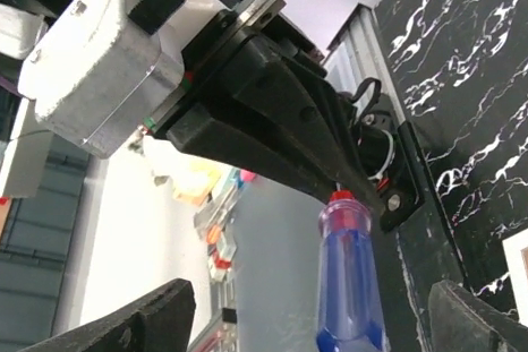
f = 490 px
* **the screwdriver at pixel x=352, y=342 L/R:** right
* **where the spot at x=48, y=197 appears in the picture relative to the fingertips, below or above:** above
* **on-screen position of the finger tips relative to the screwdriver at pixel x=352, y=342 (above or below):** above
